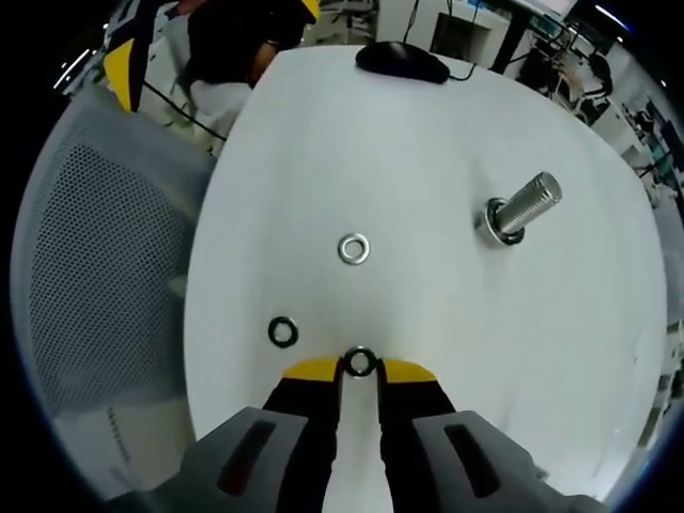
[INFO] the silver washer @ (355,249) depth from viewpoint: 13.8 cm
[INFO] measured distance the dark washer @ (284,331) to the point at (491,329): 13.1 cm
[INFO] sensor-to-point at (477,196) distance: 14.8 cm
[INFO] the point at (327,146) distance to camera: 15.8 cm
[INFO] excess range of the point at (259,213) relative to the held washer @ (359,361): 2.3 cm
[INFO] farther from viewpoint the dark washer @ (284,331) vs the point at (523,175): the point at (523,175)
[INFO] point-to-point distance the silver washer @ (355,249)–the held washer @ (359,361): 6.7 cm
